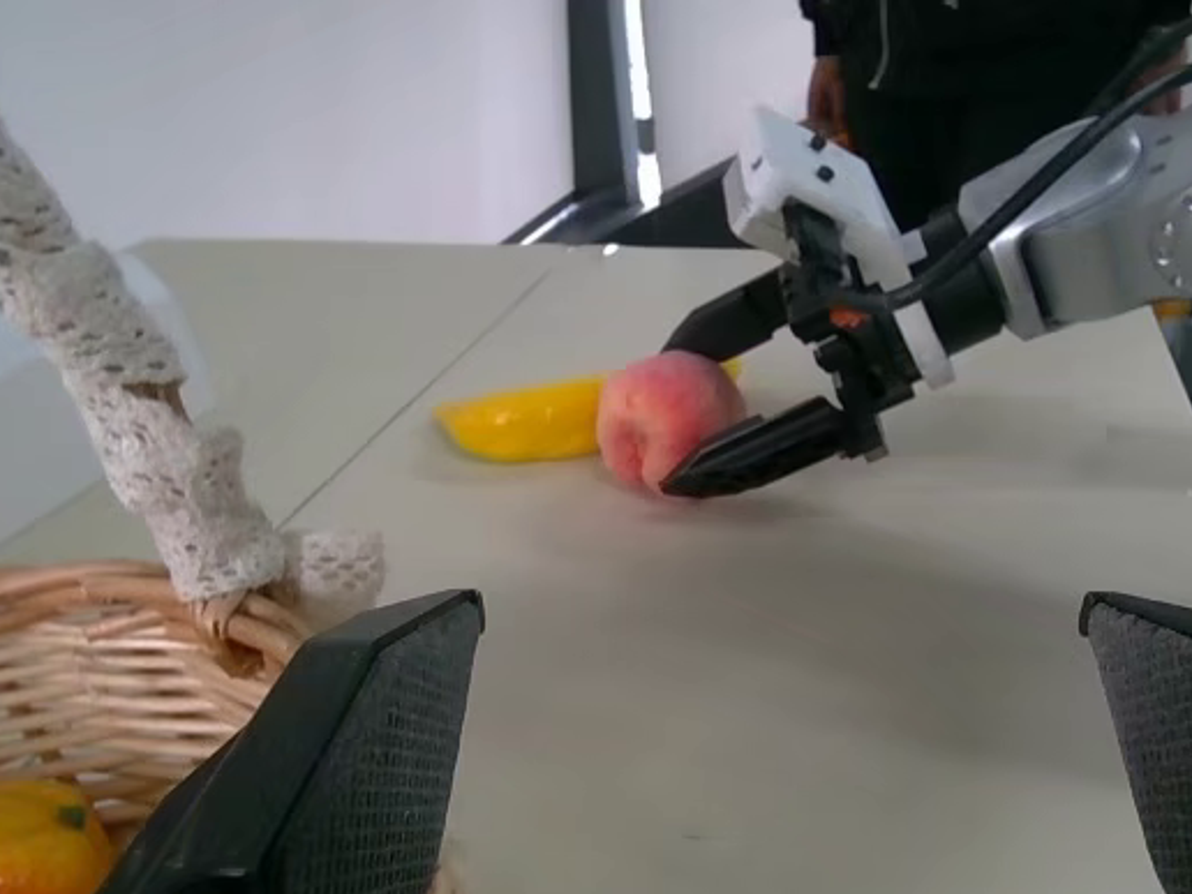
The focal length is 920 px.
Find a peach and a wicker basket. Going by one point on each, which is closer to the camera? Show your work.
Peach: pixel (661, 405), depth ≈ 36.5 cm
Wicker basket: pixel (107, 682), depth ≈ 21.2 cm
Comparison: 21.2 < 36.5
Answer: wicker basket
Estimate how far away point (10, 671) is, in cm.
20.9
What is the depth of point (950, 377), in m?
0.324
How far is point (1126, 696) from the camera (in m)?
0.095
